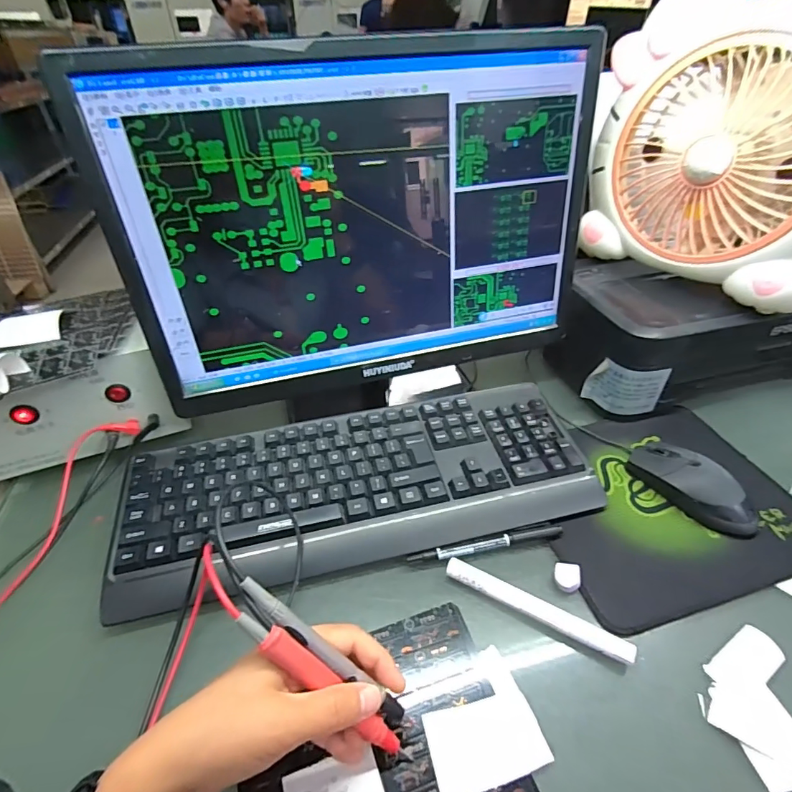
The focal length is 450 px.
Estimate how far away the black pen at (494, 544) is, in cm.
39.6
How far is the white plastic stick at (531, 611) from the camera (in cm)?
35.1
